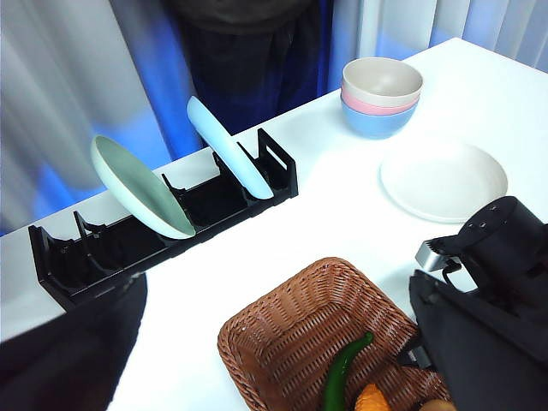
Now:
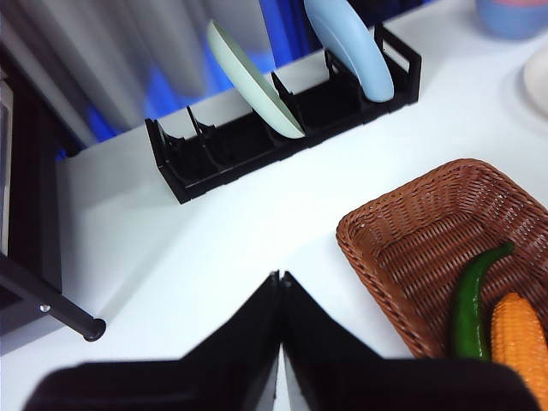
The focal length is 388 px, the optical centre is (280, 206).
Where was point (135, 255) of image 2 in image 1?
hidden
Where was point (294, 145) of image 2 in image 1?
[185, 243]
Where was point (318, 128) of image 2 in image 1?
[207, 225]
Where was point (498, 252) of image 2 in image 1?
[360, 343]
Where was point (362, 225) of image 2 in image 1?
[243, 328]
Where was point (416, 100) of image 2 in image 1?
[297, 194]
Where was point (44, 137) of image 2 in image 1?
out of view
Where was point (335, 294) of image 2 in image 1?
[221, 399]
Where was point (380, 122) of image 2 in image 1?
[267, 215]
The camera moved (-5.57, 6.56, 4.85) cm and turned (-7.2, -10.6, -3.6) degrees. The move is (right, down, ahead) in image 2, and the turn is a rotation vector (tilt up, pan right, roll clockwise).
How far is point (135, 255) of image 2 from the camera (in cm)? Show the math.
Match in image 1: hidden, so can't triangulate
Depth ≈ 53.7 cm
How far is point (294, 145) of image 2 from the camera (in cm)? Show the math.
Match in image 1: (185, 243)
Lens distortion: small
Without the rotation = (185, 243) rotated by (7.2, 10.6, 3.6) degrees = (258, 190)
Shift in y = 190 - 145 = 45 px
Pixels from centre = 190 - 206 = -16 px
Depth = (focal length · move down - pixels from centre · move ahead) / shift = (388 · 6.56 - (-16) · 4.85) / 45 = (2545.28 - (-77.6)) / 45 = 2622.88 / 45 = 58.3 cm
